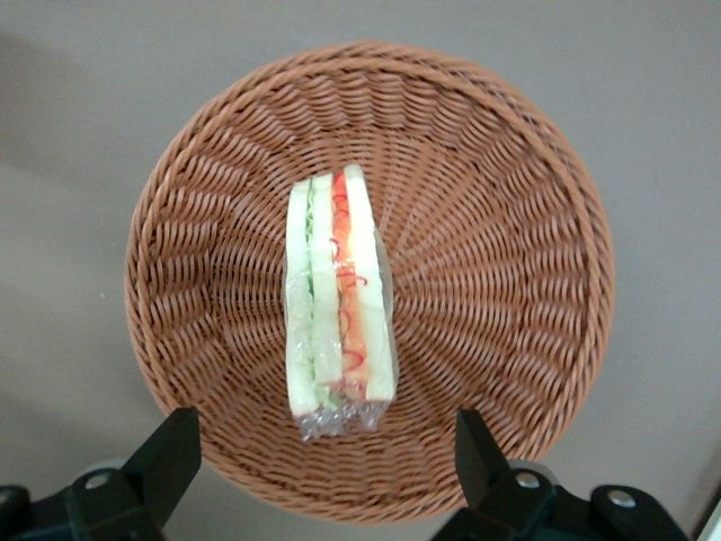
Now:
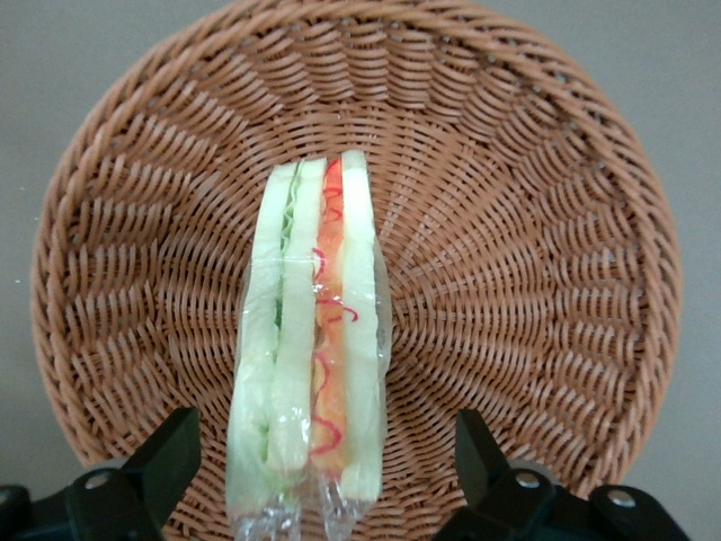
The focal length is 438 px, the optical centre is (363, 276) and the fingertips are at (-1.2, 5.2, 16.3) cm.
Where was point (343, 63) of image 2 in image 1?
[337, 101]
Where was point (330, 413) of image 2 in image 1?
[355, 346]
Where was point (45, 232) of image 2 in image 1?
[133, 249]
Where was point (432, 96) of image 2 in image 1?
[407, 117]
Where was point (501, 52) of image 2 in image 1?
[453, 81]
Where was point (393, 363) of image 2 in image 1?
[402, 325]
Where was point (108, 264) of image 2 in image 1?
[176, 271]
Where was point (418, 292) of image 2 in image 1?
[414, 268]
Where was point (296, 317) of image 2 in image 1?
[324, 286]
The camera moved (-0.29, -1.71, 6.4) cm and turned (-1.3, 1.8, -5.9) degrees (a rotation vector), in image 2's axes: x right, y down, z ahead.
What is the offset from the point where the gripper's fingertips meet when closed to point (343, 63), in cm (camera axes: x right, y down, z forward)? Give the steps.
In image 1: (337, 101)
Lens distortion: small
Without the rotation = (337, 101) rotated by (1.3, -1.8, 5.9) degrees = (342, 87)
Parallax in y = 87 - 63 = 24 px
Pixels from centre = 87 - 276 = -189 px
Depth = (focal length × move down - pixels from centre × move ahead) / parallax = (438 × (-1.71) - (-189) × 6.4) / 24 = (-748.98 - (-1209.6)) / 24 = 460.62 / 24 = 19.2 cm
Right of the camera = (x - centre x) × depth / focal length = (343 - 363) × 19.2 / 438 = -0.9 cm
Down from the camera = (y - centre y) × depth / focal length = (63 - 276) × 19.2 / 438 = -9.3 cm
Offset = (right, down, depth) - fingertips = (-0.9, -9.3, 19.2) - (-1.2, 5.2, 16.3) = (0.3, -14.5, 2.9) cm
Would the fingertips close on that exact spot? no
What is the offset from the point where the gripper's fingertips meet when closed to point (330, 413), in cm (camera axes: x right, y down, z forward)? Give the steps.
In image 1: (355, 346)
Lens distortion: small
Without the rotation = (355, 346) rotated by (1.3, -1.8, 5.9) degrees = (335, 334)
Parallax in y = 334 - 413 = -79 px
Pixels from centre = 334 - 276 = 58 px
Depth = (focal length × move down - pixels from centre × move ahead) / parallax = (438 × (-1.71) - 58 × 6.4) / (-79) = (-748.98 - 371.2) / (-79) = -1120.18 / (-79) = 14.2 cm
Right of the camera = (x - centre x) × depth / focal length = (330 - 363) × 14.2 / 438 = -1.1 cm
Down from the camera = (y - centre y) × depth / focal length = (413 - 276) × 14.2 / 438 = 4.4 cm
Offset = (right, down, depth) - fingertips = (-1.1, 4.4, 14.2) - (-1.2, 5.2, 16.3) = (0.1, -0.8, -2.1) cm
Would the fingertips close on that exact spot? maybe
